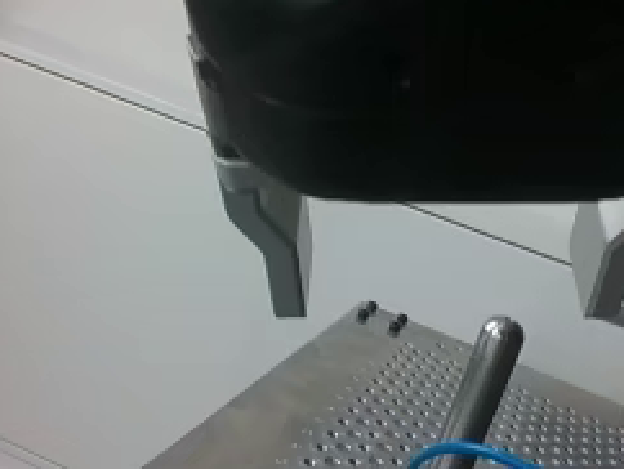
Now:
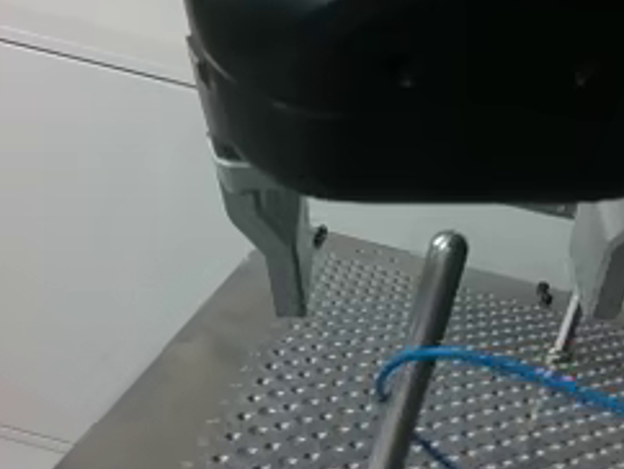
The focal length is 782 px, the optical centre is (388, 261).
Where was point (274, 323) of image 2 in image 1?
[335, 404]
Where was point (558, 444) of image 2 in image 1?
out of view
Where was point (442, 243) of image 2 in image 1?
[494, 329]
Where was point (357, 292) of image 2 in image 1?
[427, 385]
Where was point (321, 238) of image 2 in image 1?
[398, 326]
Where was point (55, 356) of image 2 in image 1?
[134, 412]
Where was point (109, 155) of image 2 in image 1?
[216, 223]
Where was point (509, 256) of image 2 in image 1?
[601, 374]
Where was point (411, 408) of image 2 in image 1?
out of view
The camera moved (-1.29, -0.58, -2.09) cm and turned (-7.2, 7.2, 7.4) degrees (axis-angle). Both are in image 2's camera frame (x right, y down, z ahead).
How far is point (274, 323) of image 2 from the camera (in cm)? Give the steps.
Same point in image 1: (335, 404)
Lens distortion: small
With the camera's turn undone = (335, 404) rotated by (7.2, -7.2, -7.4) degrees = (249, 318)
Shift in x = 249 - 274 = -25 px
Pixels from centre = 249 - 388 = -139 px
Depth = (focal length * move right - pixels from centre * move ahead) / shift = (782 * (-1.29) - (-139) * (-2.09)) / (-25) = (-1008.78 - 290.51) / (-25) = -1299.29 / (-25) = 52.0 cm
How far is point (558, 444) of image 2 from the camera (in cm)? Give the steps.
Same point in image 1: out of view, so can't triangulate
Depth by eye ≈ 45.4 cm
